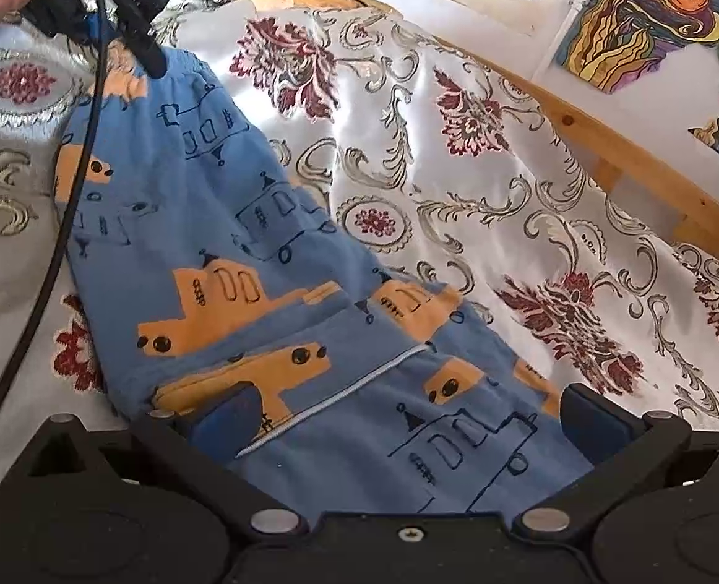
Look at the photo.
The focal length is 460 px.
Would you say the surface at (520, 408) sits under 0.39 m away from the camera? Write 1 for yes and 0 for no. 1
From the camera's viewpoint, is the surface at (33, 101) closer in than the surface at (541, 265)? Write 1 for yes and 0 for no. 1
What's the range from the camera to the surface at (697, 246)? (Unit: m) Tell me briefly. I'd say 0.651 m.
